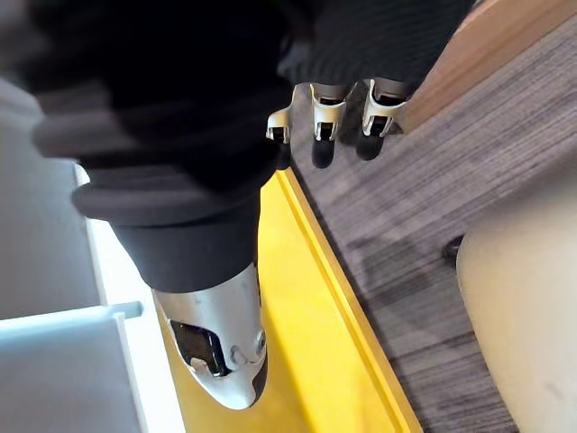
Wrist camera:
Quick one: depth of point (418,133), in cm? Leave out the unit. 56.6
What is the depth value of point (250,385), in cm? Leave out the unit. 7.8
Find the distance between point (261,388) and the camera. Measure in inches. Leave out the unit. 3.2
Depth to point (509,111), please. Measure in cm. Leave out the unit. 48.8
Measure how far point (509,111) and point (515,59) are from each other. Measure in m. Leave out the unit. 0.098
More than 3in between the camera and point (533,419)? Yes
